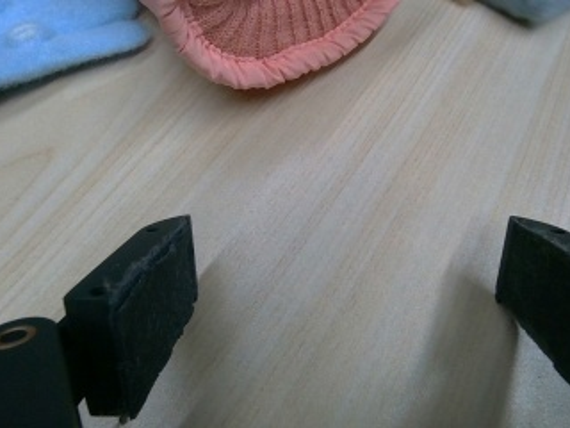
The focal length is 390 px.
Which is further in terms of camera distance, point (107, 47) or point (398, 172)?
point (107, 47)

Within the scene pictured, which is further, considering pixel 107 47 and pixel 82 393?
pixel 107 47

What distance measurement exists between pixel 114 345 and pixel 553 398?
0.321 ft

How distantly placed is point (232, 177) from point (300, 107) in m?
0.036

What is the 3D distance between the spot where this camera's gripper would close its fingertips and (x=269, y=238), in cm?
2.2

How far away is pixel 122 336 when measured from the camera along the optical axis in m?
0.062

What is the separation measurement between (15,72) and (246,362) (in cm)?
12.4

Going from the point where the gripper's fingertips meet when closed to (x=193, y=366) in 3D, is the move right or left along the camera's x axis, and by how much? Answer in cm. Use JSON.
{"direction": "left", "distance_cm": 4.1}

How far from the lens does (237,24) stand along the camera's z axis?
0.393 ft

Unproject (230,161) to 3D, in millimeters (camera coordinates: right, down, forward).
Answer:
(-17, -17, 126)

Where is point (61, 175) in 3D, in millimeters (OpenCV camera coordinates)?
(-70, -12, 127)

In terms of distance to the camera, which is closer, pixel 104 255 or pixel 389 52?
pixel 104 255

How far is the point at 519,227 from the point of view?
7.9 centimetres

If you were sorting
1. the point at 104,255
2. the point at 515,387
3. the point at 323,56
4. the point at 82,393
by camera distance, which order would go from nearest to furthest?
the point at 82,393, the point at 515,387, the point at 104,255, the point at 323,56

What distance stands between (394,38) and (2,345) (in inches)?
6.01

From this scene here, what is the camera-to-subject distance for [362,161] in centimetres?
12.3

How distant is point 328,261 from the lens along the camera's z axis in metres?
0.108

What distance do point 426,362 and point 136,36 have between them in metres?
0.151

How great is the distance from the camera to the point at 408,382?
92 mm

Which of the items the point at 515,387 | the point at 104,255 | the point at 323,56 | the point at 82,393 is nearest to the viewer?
the point at 82,393

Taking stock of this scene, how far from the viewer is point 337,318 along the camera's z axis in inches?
3.96

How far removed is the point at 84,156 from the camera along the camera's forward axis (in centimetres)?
13.0

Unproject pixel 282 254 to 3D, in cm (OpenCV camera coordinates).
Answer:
(0.0, 1.1, 11.0)

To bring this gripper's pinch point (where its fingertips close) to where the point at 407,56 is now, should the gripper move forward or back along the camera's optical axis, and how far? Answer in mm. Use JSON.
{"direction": "forward", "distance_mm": 33}

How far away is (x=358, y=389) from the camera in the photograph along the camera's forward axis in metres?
0.092

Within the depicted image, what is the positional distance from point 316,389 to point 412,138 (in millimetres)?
83

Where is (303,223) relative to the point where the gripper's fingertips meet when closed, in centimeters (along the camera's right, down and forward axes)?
(-1.2, -0.5, 0.2)
